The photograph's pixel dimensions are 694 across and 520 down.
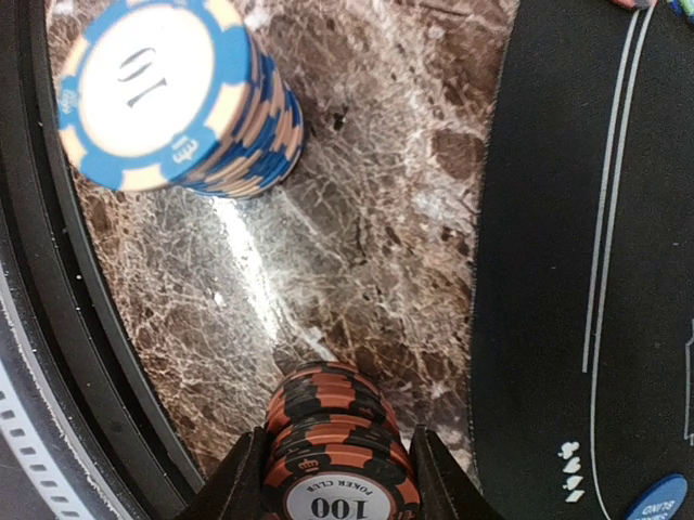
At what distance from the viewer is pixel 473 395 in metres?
0.114

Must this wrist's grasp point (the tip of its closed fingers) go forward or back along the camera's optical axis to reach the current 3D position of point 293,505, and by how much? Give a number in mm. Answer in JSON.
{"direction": "back", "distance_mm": 21}

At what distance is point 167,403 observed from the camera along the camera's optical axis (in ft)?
0.403

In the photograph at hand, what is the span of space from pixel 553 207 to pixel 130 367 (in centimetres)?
15.9

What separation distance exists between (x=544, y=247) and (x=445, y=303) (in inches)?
1.48

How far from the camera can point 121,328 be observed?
120 millimetres

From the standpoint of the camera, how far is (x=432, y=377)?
0.116 m

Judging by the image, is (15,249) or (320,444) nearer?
(320,444)

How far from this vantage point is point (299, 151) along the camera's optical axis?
0.338 feet

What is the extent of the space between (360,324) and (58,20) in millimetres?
176

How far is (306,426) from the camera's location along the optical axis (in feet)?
0.264

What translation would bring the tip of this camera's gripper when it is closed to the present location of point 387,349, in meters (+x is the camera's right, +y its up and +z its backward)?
(0.016, 0.024, -0.021)

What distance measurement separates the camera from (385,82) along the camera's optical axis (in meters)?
0.103

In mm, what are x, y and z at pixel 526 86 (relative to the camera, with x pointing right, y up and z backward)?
(60, 56, -99)

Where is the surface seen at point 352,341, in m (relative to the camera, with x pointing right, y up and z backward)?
(0.005, -0.026, -0.115)

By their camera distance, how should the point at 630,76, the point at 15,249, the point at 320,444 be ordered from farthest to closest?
the point at 15,249 → the point at 630,76 → the point at 320,444

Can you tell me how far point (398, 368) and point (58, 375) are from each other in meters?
0.142

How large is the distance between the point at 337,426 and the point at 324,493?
1.8cm

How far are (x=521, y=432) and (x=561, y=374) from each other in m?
0.026

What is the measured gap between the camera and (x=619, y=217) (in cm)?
10.2

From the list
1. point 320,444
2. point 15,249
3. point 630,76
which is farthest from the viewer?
point 15,249

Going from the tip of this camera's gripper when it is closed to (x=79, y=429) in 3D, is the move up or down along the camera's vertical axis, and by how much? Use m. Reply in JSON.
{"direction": "down", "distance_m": 0.024}

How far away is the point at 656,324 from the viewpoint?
0.106 m

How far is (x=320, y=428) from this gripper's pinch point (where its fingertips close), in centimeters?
2.1

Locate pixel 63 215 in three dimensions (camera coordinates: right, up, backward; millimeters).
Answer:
(-106, 18, -116)

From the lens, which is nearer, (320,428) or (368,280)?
(320,428)

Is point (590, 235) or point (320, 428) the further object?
point (590, 235)
